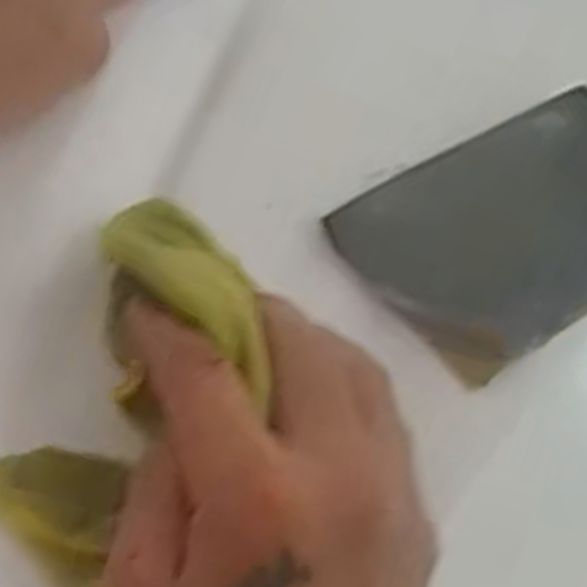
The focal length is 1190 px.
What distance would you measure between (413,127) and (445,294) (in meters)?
0.09

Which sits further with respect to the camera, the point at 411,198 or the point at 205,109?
the point at 205,109

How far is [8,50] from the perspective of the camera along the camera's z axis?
0.40 meters

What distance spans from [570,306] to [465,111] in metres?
0.11

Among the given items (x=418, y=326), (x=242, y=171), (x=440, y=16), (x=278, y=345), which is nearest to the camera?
(x=278, y=345)

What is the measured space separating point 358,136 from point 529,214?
0.08 metres

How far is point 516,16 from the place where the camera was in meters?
0.51

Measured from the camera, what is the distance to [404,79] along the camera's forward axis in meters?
0.49

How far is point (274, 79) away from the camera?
486mm

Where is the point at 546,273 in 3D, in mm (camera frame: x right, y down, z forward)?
(88, -7, 419)

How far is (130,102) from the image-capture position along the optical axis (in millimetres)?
463

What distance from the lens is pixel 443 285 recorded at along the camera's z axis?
41.4 cm

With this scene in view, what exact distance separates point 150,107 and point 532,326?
169mm

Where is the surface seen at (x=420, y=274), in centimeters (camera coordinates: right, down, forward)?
(4.4, -0.6, 41.5)

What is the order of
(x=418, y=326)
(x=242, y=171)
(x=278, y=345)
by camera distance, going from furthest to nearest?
(x=242, y=171) → (x=418, y=326) → (x=278, y=345)

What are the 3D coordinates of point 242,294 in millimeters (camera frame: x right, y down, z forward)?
(-15, 0, 349)

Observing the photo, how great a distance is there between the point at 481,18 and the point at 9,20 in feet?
0.68

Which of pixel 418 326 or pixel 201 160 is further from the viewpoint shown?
pixel 201 160

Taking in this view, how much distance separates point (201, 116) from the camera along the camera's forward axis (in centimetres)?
46.9

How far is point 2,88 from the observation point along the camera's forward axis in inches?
15.81

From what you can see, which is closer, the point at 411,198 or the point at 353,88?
the point at 411,198

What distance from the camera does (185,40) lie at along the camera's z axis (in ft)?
1.60

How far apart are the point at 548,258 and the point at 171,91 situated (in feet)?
0.52
